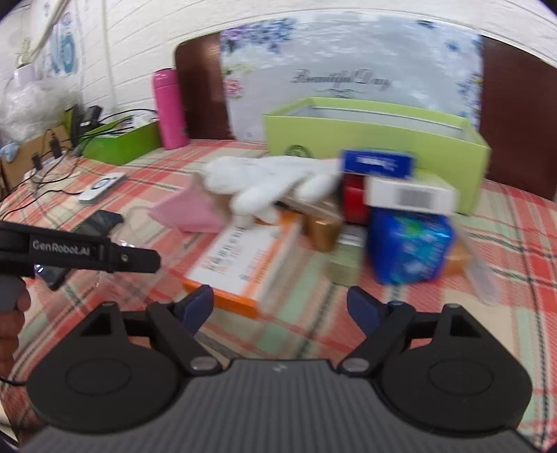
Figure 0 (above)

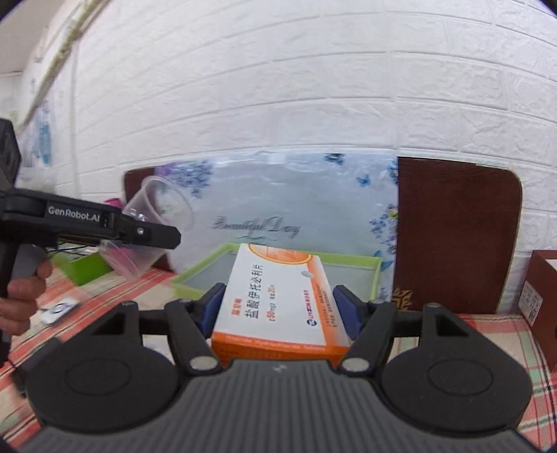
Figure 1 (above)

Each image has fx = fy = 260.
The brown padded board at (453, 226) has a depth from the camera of 12.6in.
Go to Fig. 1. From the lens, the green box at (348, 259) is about 15.5in away.
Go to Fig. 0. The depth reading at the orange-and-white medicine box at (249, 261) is 8.1in.
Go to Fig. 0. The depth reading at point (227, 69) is 18.0in.
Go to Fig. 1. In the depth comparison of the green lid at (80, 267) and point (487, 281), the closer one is point (487, 281).
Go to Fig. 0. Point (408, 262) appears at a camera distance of 7.0in.
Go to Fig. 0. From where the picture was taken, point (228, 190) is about 8.6in away.
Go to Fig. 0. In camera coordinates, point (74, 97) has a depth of 32.8in.
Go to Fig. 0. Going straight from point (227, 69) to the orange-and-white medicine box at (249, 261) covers 17.2in.
